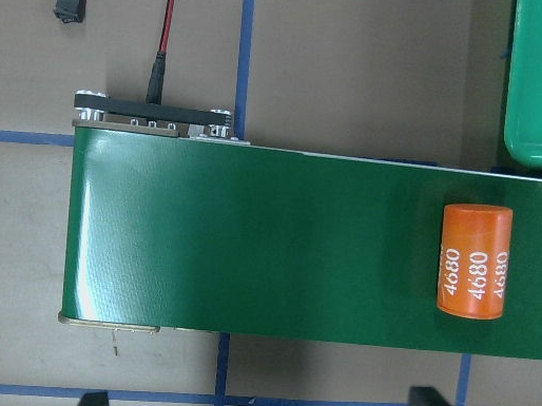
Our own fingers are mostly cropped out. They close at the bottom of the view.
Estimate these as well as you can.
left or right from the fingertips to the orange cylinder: right
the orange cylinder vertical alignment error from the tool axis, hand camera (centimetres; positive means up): 3
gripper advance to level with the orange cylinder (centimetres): 20
